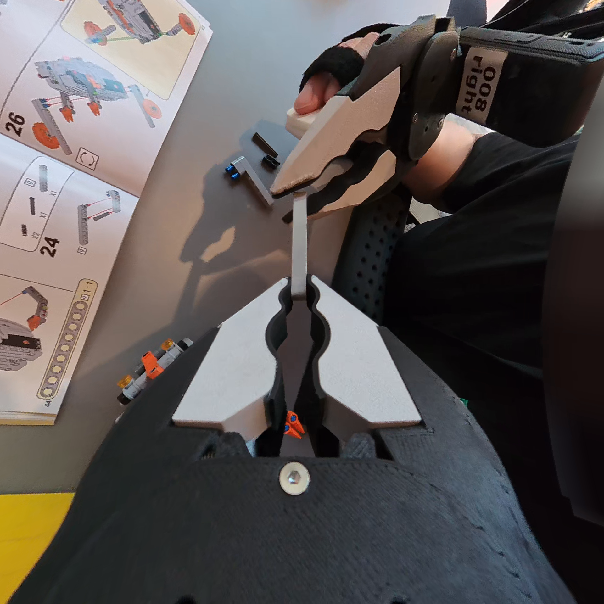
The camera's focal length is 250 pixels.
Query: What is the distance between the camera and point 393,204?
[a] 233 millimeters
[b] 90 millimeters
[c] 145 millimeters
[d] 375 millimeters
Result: d
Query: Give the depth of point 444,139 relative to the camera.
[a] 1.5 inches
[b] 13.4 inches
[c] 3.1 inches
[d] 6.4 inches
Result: b
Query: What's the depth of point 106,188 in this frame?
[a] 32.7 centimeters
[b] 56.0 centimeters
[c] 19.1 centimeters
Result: c
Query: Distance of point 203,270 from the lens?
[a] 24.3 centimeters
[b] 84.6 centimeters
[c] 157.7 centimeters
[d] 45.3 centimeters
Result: a
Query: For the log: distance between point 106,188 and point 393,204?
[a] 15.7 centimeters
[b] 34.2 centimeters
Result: b
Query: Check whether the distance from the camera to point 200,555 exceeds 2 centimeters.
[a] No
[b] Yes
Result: b
